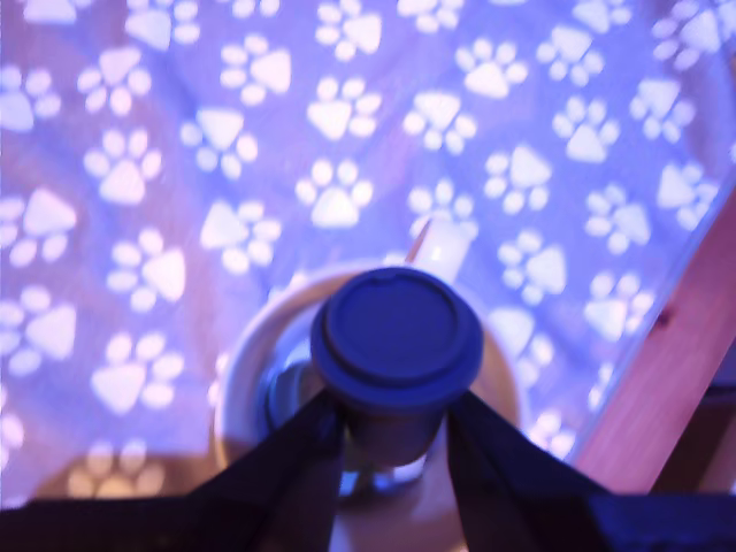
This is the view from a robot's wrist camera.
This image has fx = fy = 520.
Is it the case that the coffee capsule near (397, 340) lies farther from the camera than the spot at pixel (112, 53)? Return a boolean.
False
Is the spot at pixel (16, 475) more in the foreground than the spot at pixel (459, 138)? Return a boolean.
True
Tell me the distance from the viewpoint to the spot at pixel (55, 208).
0.211 m.
